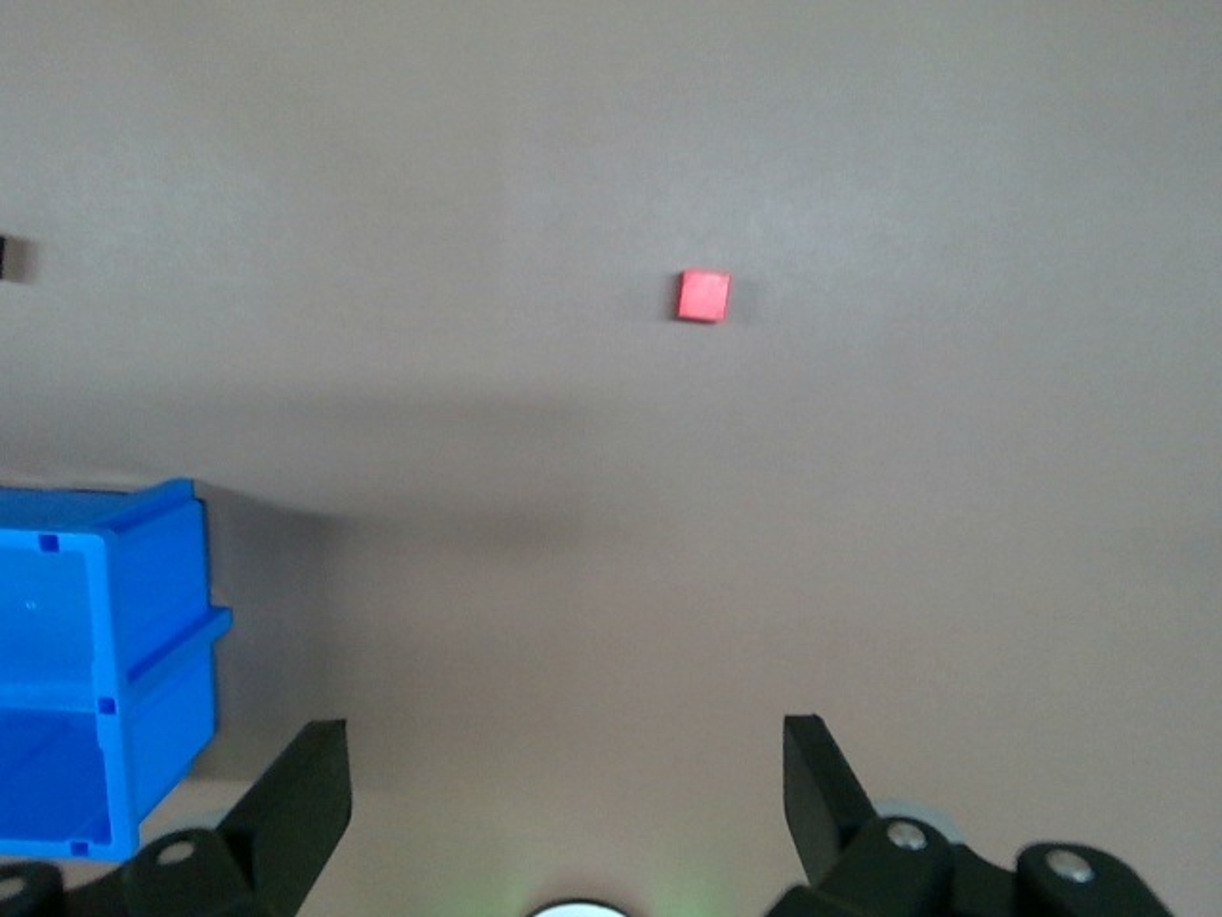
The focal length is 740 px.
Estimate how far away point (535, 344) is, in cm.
59.1
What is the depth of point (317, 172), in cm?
56.8
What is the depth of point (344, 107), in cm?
55.8
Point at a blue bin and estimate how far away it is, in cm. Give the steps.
Location: (111, 629)
Edge pixels: (115, 495), (115, 858)
Size in the image = 858 - 495 = 363 px
Physical size ≈ 26.0 cm
Depth = focal length × physical size / size in the image = 740 × 26.0 / 363 = 53.0 cm
